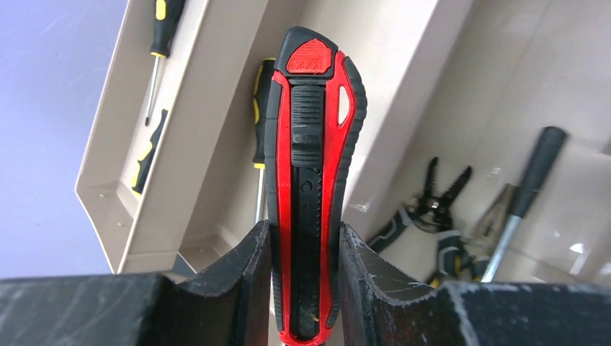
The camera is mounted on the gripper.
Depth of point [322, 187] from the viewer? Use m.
0.120 m.
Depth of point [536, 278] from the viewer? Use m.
0.260 m.
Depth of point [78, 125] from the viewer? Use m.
0.471 m.
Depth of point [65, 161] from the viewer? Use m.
0.478 m.
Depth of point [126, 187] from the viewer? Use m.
0.355 m.
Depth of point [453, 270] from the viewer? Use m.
0.279 m.
